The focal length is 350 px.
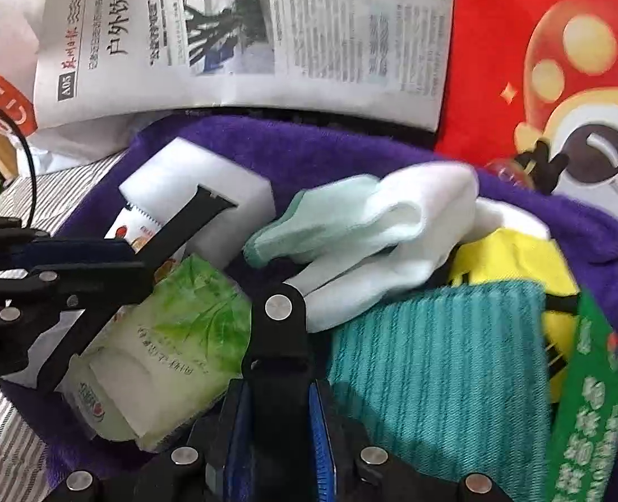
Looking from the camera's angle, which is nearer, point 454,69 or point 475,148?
point 454,69

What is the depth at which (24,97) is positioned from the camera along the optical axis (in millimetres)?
186

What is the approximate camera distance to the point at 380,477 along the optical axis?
0.07 metres

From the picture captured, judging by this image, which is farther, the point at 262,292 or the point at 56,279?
the point at 262,292

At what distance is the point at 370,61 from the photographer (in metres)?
0.16

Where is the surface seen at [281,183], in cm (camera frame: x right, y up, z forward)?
(-1.6, 4.2, 21.3)

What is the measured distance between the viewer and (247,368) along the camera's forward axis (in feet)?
0.40

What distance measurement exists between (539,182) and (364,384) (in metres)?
0.14

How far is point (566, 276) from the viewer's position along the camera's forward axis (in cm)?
12.7

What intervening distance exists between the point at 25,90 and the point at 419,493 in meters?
0.33

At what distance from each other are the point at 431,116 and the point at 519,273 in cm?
9.8

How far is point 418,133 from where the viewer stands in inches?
7.37

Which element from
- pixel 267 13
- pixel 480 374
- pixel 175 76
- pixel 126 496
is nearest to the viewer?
pixel 126 496

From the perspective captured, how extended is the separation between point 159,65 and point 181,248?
139mm

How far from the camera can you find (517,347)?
9.6cm

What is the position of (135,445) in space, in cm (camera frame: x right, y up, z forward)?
(-7.1, -7.9, 11.3)

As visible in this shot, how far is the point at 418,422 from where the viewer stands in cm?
9.8

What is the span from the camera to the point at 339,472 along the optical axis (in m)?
0.07

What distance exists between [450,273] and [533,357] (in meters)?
0.06

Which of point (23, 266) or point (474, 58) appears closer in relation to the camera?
point (23, 266)

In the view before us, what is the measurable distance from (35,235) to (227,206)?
0.10 m

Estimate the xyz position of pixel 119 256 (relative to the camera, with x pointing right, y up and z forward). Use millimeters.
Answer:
(-90, 0, 147)

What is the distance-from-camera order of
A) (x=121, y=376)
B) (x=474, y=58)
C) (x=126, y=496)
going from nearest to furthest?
1. (x=126, y=496)
2. (x=121, y=376)
3. (x=474, y=58)
